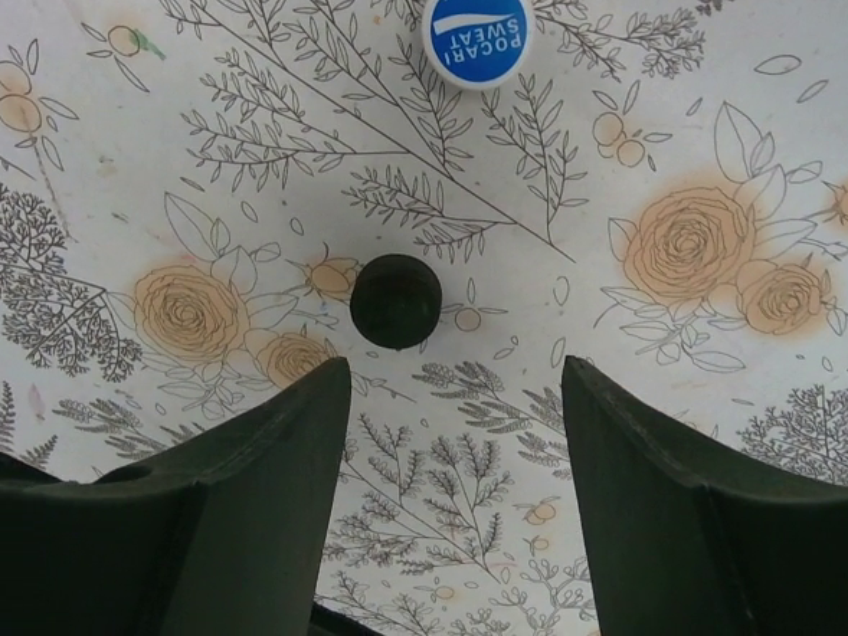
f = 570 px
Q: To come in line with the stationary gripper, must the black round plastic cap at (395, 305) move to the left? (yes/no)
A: No
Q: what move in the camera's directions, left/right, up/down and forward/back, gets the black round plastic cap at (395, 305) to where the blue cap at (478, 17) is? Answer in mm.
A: Right by 25 mm, up by 72 mm and back by 40 mm
